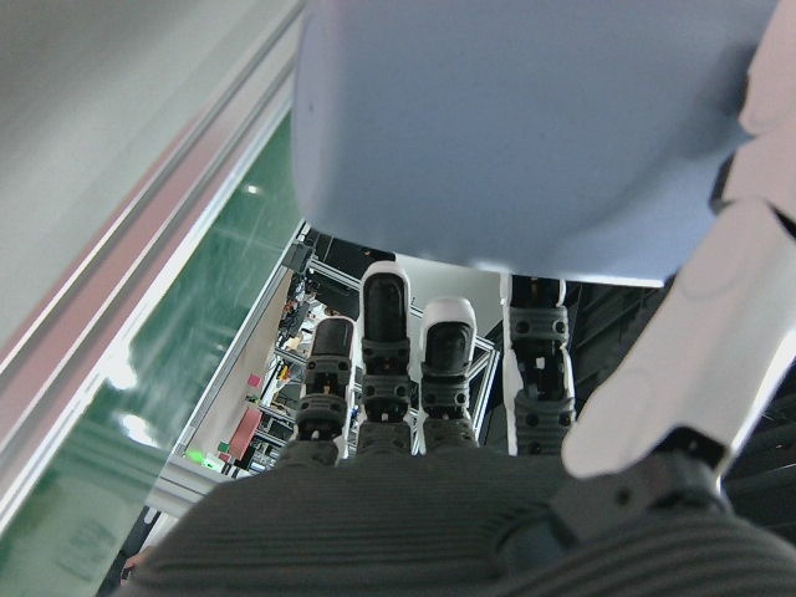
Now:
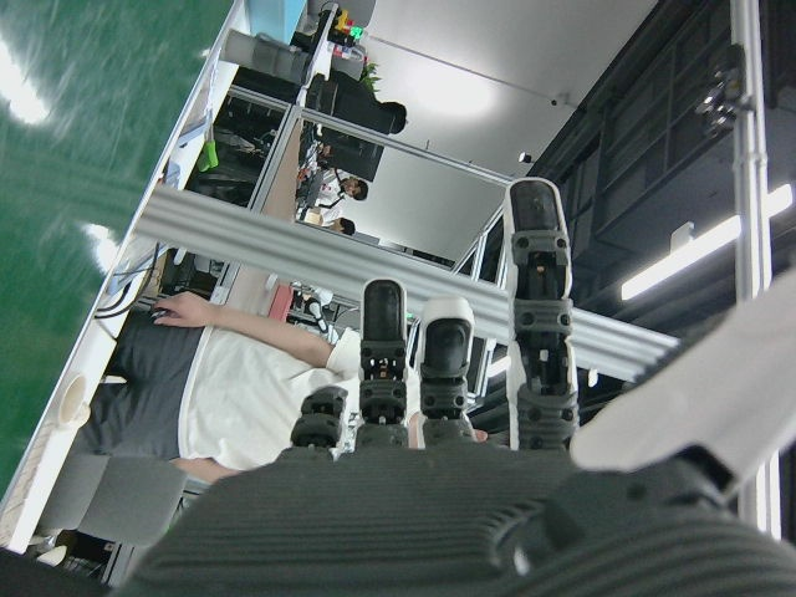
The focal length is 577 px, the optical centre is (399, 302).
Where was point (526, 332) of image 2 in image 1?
moved
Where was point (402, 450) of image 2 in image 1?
on the gripper
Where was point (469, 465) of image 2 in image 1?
on the gripper
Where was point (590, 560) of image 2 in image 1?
on the gripper
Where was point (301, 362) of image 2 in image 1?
hidden
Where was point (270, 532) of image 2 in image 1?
on the gripper
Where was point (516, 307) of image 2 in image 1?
moved
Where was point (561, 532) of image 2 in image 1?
on the gripper
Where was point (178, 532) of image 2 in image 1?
on the gripper
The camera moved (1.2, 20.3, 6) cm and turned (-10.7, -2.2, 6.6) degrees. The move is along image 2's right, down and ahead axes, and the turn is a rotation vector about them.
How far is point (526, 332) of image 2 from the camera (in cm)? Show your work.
Match in image 1: it moved, so can't triangulate
Estimated depth ≈ 17.6 cm
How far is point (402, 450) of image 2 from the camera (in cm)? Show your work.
Match in image 1: it moves with the camera, so can't triangulate
Estimated depth ≈ 9.7 cm
